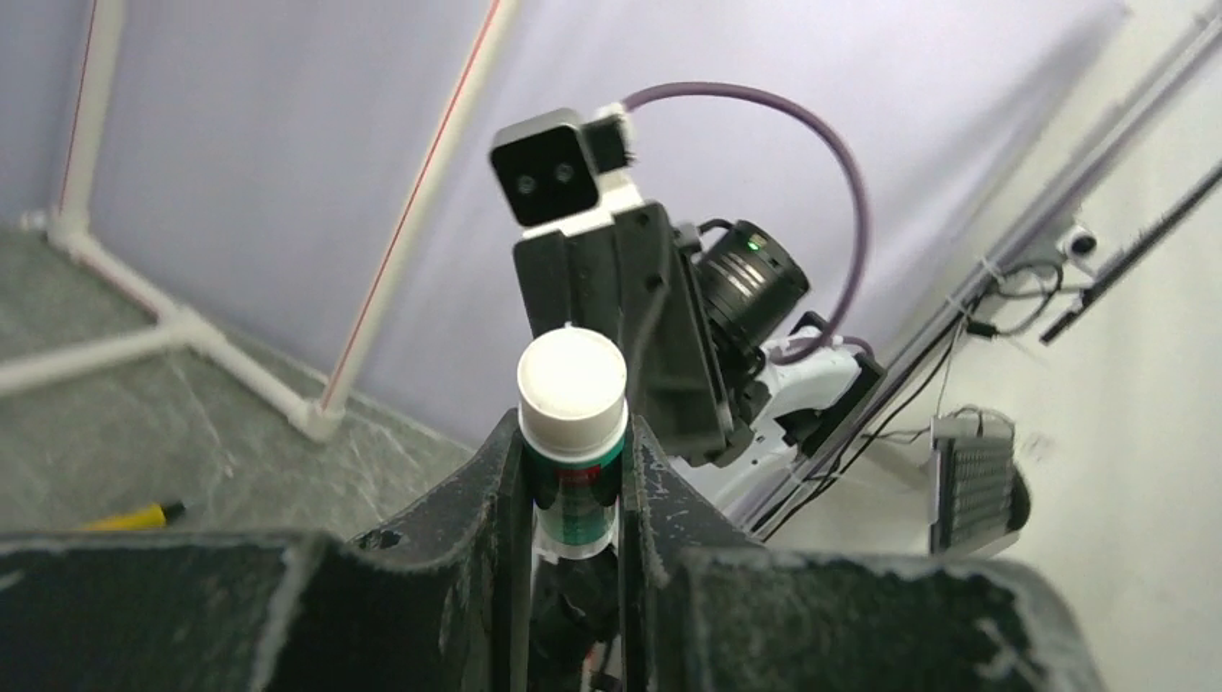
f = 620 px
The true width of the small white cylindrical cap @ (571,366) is 1.7 centimeters.
